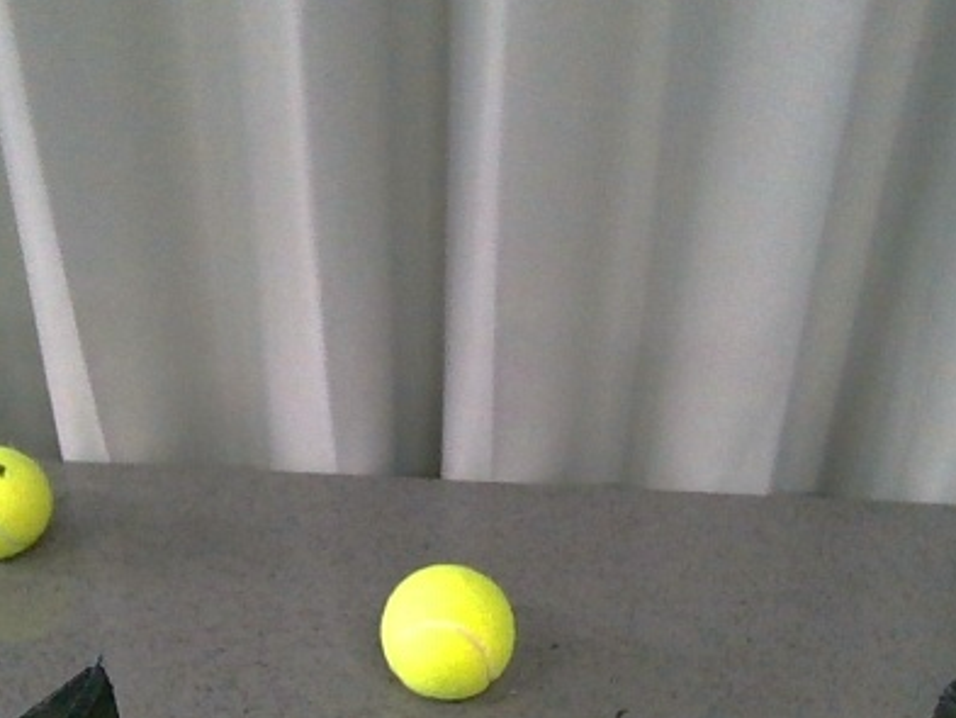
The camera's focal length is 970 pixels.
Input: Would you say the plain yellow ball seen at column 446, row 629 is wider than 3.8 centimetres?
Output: yes
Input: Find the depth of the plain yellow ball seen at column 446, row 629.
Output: 46.4 centimetres
